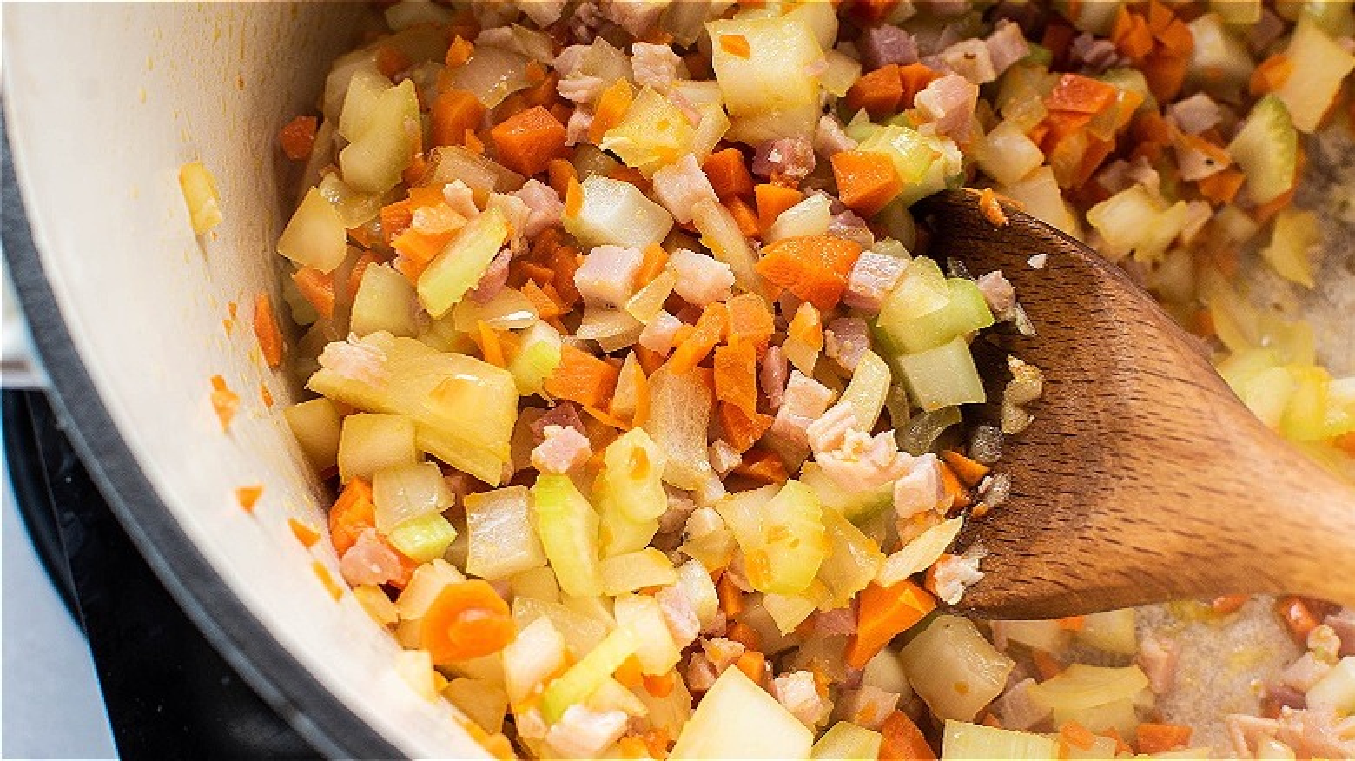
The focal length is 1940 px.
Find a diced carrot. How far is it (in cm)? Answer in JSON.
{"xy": [810, 266], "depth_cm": 27.8}
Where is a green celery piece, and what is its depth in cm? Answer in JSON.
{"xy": [568, 534], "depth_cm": 25.8}
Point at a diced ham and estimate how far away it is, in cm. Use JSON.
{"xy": [798, 417], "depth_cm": 27.6}
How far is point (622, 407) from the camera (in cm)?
27.1
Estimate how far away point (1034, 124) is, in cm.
31.7
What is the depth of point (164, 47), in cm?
25.2
